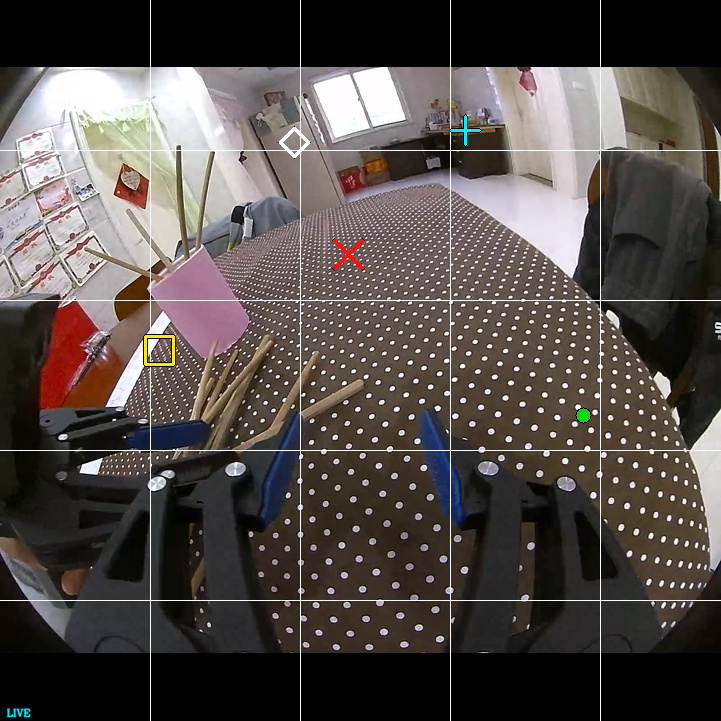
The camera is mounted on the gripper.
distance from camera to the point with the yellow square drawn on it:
0.377 m.
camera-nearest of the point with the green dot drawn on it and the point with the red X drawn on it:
The point with the green dot drawn on it.
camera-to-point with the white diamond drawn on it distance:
2.775 m.
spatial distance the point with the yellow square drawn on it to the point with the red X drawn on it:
0.345 m.
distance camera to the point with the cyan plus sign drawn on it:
2.600 m.
